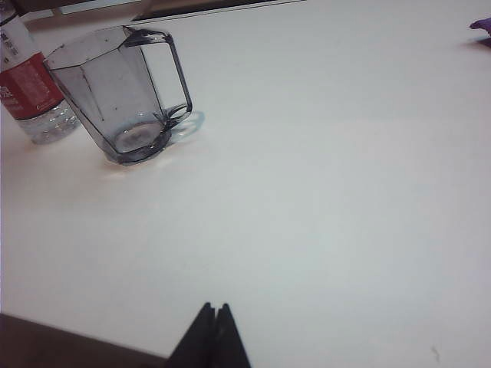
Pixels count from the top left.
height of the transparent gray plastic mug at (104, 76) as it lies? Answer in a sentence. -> The transparent gray plastic mug at (104, 76) stands 10.3 cm high.
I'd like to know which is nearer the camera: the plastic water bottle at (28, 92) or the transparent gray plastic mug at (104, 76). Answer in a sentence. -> Between the plastic water bottle at (28, 92) and the transparent gray plastic mug at (104, 76), the one that comes first in depth is the transparent gray plastic mug.
